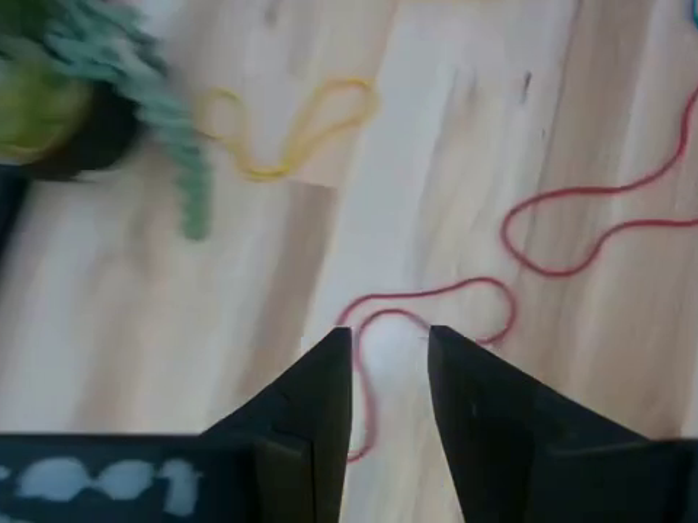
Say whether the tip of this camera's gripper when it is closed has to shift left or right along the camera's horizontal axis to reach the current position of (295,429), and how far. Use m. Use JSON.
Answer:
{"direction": "left", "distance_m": 0.017}

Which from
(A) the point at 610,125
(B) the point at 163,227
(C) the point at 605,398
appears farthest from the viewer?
(B) the point at 163,227

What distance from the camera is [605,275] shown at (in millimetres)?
213

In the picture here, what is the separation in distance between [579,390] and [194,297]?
0.679 ft

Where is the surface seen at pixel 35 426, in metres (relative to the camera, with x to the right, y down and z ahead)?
(-0.195, 0.103, 0.290)

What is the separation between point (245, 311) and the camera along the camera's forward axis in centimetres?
26.3

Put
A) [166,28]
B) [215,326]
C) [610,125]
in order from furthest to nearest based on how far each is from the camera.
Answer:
[166,28], [215,326], [610,125]

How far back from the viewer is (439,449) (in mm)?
219

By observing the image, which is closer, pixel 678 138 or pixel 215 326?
pixel 678 138

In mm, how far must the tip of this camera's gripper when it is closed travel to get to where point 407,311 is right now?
128

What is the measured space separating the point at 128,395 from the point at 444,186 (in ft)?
0.71

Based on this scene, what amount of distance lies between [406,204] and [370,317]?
6.2 centimetres

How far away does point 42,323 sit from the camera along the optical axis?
304mm

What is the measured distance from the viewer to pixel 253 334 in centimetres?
25.9

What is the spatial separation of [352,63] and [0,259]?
10.64 inches

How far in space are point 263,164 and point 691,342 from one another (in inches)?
9.05

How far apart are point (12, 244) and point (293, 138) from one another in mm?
215

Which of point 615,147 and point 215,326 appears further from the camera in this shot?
point 215,326

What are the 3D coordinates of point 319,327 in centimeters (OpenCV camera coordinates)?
(-1.6, 3.5, 24.8)

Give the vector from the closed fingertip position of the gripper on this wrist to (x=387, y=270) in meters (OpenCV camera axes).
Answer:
(0.009, -0.015, 0.134)

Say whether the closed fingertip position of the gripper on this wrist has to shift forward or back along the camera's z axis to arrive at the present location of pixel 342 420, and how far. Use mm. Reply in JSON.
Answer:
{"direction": "back", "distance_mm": 25}

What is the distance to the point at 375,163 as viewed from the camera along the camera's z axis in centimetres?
25.6

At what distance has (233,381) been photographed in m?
0.26

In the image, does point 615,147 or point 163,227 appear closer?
point 615,147

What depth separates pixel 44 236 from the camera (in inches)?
12.49

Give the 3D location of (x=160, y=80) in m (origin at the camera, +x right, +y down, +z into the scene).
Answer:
(-0.119, -0.114, 0.297)

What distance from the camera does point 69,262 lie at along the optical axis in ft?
1.01
